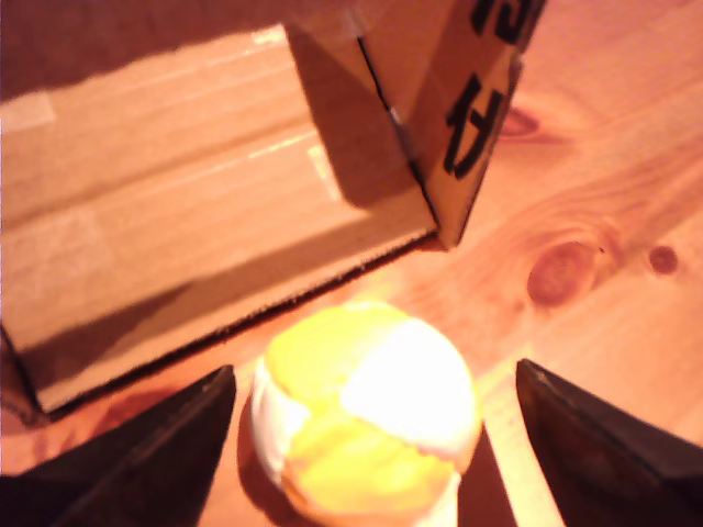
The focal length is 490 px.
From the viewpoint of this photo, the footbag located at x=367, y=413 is 3.9 in away.
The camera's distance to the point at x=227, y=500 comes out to 5.3 in.
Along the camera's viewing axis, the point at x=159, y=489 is 3.6 in out.
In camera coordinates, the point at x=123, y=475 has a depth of 3.2 in.
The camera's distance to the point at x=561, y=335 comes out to 6.6 in.
